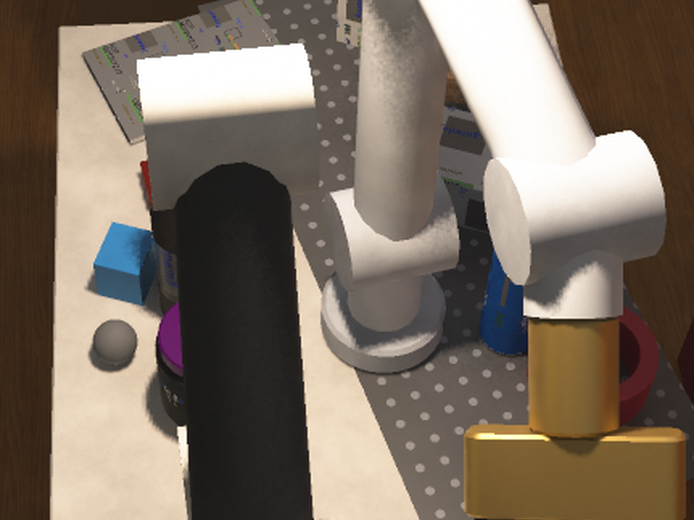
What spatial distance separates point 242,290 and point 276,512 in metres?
0.114

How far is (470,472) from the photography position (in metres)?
1.022

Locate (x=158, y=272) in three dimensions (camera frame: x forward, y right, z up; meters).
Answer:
(1.356, -0.166, -0.011)

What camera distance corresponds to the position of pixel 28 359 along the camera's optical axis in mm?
2274

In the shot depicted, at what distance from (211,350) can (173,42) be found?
2.820 ft

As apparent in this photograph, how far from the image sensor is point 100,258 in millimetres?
1385

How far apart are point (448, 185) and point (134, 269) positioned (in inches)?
11.81

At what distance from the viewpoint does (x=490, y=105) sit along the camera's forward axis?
0.993m

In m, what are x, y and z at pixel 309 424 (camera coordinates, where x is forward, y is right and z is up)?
(1.350, -0.032, -0.143)

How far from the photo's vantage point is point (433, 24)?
1.005 meters

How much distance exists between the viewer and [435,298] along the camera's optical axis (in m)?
1.389

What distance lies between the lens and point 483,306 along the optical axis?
1.374m

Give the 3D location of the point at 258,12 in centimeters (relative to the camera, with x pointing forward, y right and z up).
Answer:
(162.4, -9.3, 26.0)

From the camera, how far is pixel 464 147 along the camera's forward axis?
146.0 centimetres

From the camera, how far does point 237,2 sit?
5.353 ft
